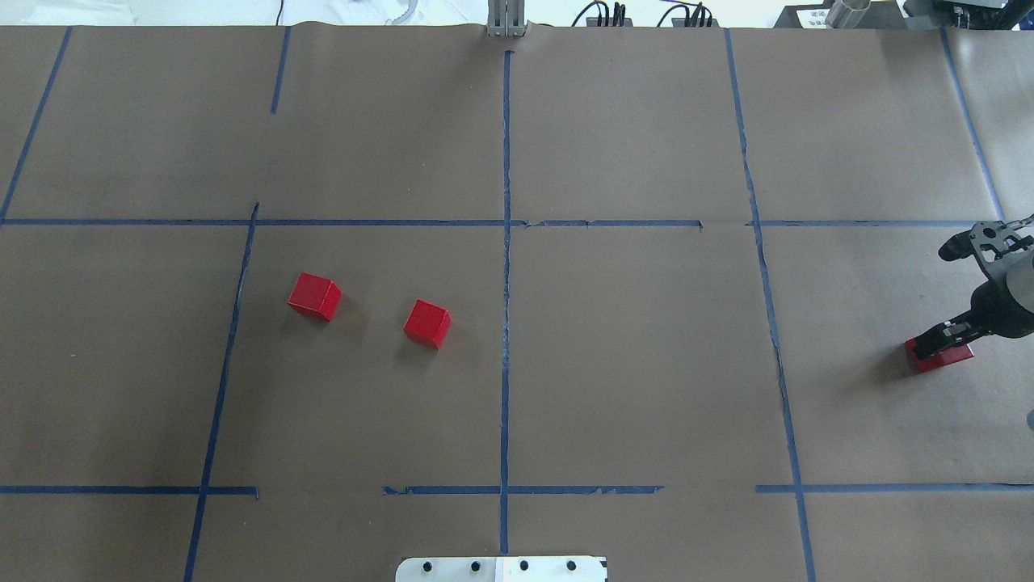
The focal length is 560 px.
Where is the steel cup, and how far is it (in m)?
(842, 14), 1.075 m
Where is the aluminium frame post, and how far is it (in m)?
(505, 18), 0.992 m
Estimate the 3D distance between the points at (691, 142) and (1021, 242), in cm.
46.1
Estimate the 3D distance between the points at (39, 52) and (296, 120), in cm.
49.7
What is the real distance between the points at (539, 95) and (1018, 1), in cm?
94.0
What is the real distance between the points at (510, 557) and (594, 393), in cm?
24.1
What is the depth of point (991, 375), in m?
0.821
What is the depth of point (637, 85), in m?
0.990
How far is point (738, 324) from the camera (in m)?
0.845
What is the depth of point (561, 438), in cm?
78.3
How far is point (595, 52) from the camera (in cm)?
102.4
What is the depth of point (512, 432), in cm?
78.3
